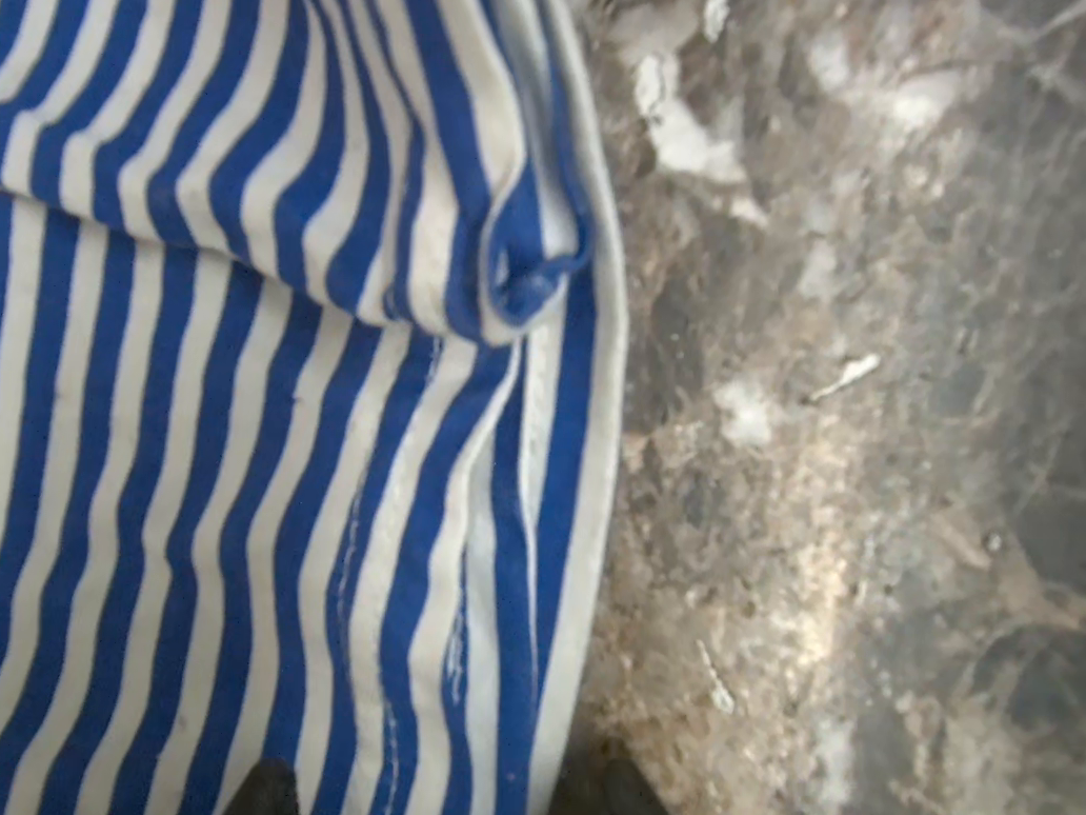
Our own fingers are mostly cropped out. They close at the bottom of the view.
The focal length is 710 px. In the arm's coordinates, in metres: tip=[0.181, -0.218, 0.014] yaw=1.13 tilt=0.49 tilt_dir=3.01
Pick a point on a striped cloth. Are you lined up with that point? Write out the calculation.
Striped cloth: at (36, 279)
Spot straight below the gripper: (451, 775)
Error right in the picture: about -0.062 m
Error up in the picture: about 0.066 m
Picture right, in the arm's axes = (cos(yaw), sin(yaw)) = (cos(1.13), sin(1.13)) = (0.427, 0.904)
Picture up, in the arm's axes = (-sin(yaw), cos(yaw)) = (-0.904, 0.427)
Move = error right * picture right + error up * picture up = -0.062 * (0.427, 0.904) + 0.066 * (-0.904, 0.427) = (-0.086, -0.028) m
Goal = tip + move = (0.181, -0.218) + (-0.086, -0.028) = (0.095, -0.246) m
Distance to move = sqrt((-0.086)^2 + (-0.028)^2) = 0.090 m
Lined up (within 0.02 m)? 0.090 >= 0.02, so no
